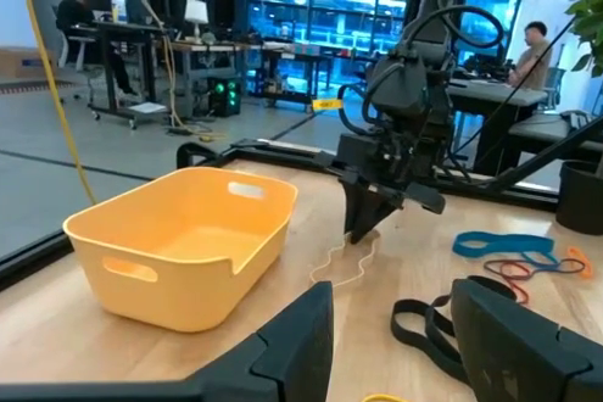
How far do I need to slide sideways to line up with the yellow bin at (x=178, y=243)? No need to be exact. From here, 21 cm to the left.
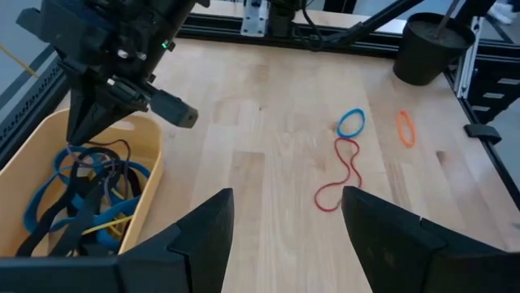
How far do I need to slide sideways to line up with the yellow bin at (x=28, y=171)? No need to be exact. From here, 28 cm to the left.
